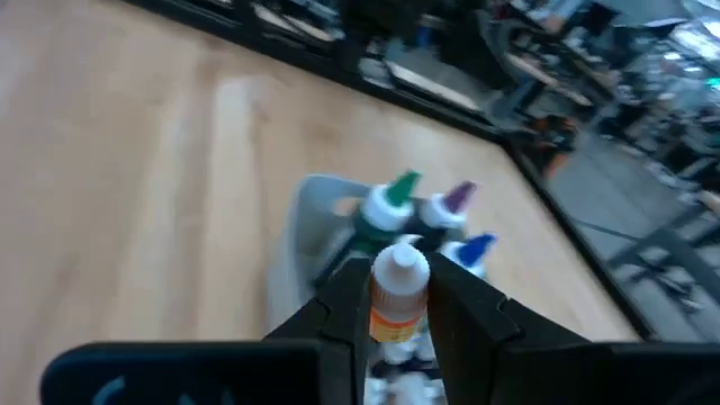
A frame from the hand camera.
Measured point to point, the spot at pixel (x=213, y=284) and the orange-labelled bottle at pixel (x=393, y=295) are 0.2 m apart.
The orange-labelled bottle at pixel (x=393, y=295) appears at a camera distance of 0.1 m.
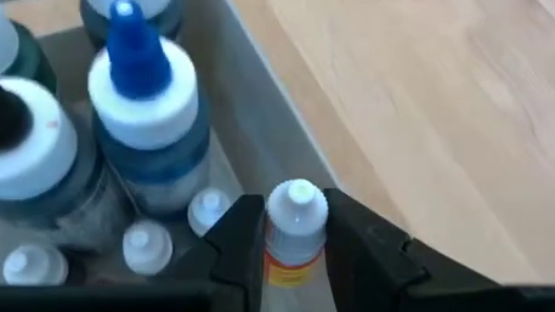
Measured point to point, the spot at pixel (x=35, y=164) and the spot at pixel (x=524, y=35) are 0.3 m apart.
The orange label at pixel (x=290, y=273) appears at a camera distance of 0.1 m.
